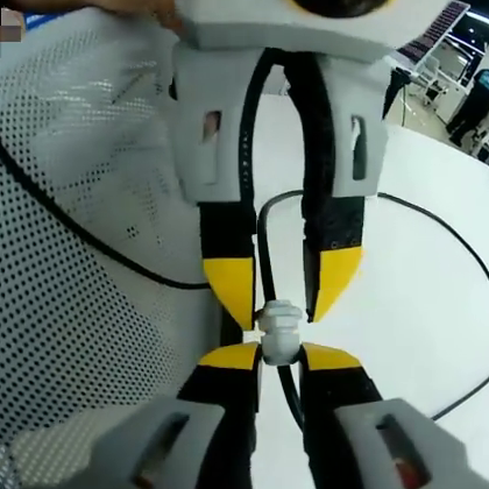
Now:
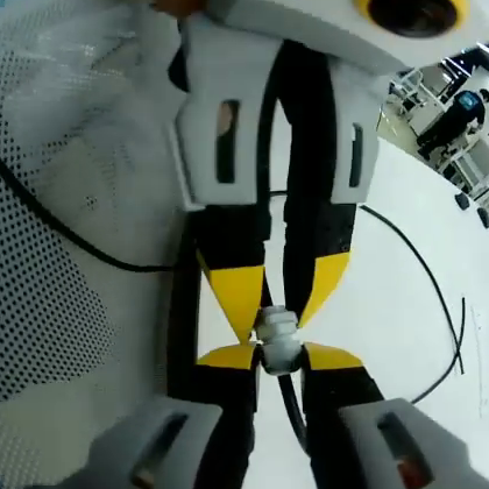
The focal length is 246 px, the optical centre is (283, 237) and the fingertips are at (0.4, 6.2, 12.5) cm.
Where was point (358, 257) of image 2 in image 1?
[400, 252]
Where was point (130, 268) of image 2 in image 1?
[181, 286]
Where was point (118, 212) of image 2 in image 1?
[160, 233]
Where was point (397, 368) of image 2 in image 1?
[453, 360]
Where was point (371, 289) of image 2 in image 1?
[418, 282]
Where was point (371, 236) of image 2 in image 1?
[412, 229]
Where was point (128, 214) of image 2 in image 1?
[171, 235]
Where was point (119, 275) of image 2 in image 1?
[171, 294]
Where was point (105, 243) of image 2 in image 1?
[152, 263]
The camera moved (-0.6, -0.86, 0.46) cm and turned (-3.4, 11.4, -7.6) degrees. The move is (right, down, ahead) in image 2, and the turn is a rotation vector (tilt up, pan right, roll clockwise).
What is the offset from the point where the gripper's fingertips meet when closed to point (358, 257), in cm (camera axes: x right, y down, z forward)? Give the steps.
Match in image 1: (400, 252)
Lens distortion: too large to triangulate
Estimated depth ~ 31.6 cm
Right of the camera ~ 9.9 cm
Down from the camera ~ 2.8 cm
Offset = (right, down, depth) - fingertips = (9.9, 2.8, 31.6) - (0.4, 6.2, 12.5) = (9.5, -3.4, 19.1) cm
Between the fingers? no
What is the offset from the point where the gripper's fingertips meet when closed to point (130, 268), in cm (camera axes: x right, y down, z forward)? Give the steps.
Match in image 1: (181, 286)
Lens distortion: too large to triangulate
Estimated depth ~ 18.3 cm
Right of the camera ~ -13.2 cm
Down from the camera ~ 2.7 cm
Offset = (right, down, depth) - fingertips = (-13.2, 2.7, 18.3) - (0.4, 6.2, 12.5) = (-13.6, -3.5, 5.8) cm
Between the fingers? no
